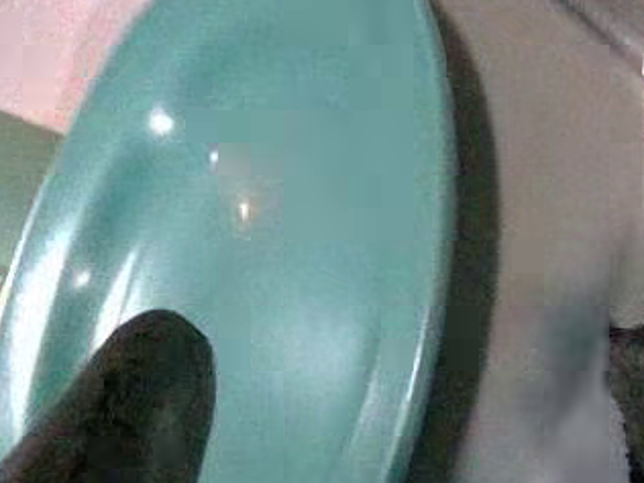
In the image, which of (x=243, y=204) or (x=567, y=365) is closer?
(x=567, y=365)

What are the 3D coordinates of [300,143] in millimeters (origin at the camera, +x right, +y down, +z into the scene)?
(-5, -25, 212)

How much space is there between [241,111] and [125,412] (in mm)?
172

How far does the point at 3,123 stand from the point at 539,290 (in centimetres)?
30.3

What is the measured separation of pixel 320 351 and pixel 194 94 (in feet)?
0.37

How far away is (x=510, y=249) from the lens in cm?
15.1

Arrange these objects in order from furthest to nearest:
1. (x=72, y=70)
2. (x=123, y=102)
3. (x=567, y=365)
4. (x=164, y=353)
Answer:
(x=72, y=70) → (x=123, y=102) → (x=567, y=365) → (x=164, y=353)

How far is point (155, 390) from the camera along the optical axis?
82mm

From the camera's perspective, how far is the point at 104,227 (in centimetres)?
28.9

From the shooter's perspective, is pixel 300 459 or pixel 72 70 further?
pixel 72 70

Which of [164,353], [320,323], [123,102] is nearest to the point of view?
[164,353]

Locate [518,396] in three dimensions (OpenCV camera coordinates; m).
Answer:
(0.033, 0.027, 0.139)

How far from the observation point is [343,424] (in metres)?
0.17

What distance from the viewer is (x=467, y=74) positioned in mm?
175

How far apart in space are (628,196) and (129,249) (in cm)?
18.7

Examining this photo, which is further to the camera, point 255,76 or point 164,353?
point 255,76

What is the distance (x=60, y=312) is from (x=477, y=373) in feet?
0.60

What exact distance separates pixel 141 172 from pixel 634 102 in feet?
0.59

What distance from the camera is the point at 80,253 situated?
0.953ft

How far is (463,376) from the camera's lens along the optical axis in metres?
0.15

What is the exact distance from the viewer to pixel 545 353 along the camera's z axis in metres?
0.14

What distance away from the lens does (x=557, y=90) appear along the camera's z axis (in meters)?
0.15

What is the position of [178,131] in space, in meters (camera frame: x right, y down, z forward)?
(-0.046, -0.035, 0.269)
